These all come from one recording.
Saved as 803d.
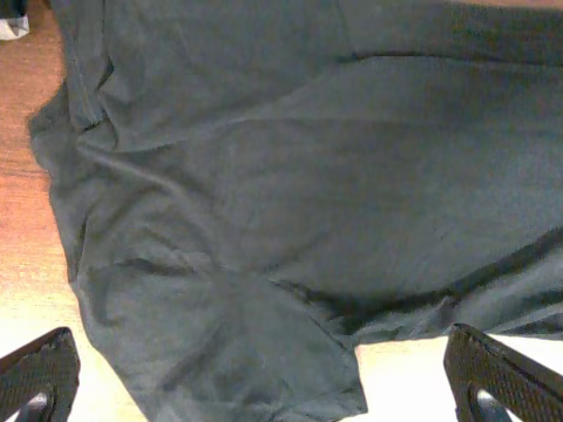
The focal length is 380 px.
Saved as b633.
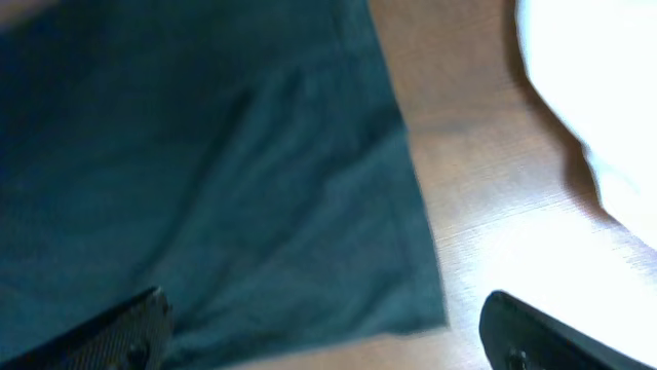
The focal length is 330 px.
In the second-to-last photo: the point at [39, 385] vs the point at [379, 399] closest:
the point at [39, 385]
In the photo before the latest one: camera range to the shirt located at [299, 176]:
35 cm
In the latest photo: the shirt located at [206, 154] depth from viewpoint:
27 cm
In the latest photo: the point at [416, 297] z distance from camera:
26 cm
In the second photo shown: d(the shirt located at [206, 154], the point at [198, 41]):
9 cm
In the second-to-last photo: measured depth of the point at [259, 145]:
35 cm
